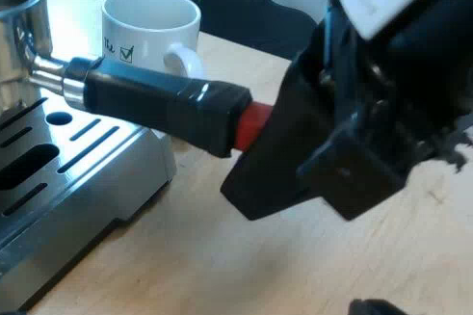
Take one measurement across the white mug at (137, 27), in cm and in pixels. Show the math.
Real size ≈ 7.6 cm
Endpoints: (102, 22), (197, 36)
Apparent size = √((197 − 102)² + (36 − 22)²) = 96 px
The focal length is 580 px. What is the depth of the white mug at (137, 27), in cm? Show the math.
Distance from the camera = focal length × real size ÷ apparent size = 580 × 7.6 ÷ 96 = 45.9 cm
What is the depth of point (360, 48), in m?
0.18
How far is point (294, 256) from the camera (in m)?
0.41
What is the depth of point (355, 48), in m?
0.19
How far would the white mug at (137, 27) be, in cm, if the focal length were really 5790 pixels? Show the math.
Distance from the camera = focal length × real size ÷ apparent size = 5790 × 7.6 ÷ 96 = 458.4 cm
